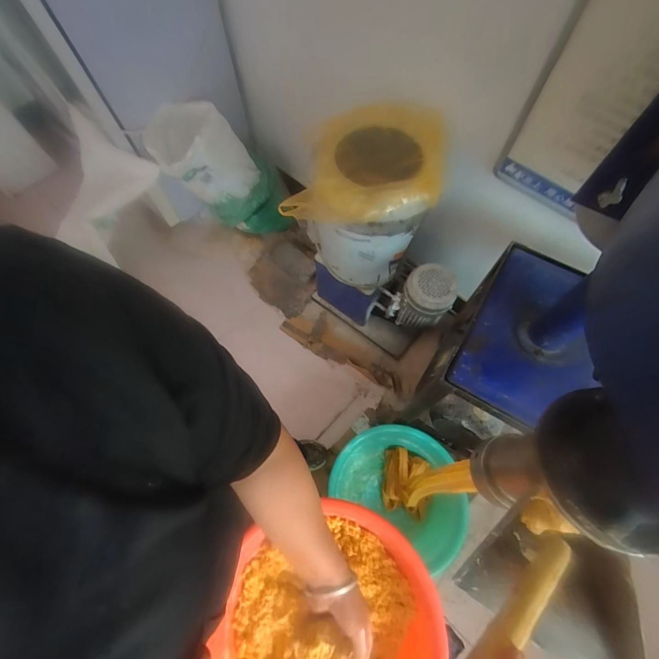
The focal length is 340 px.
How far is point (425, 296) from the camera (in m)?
1.16
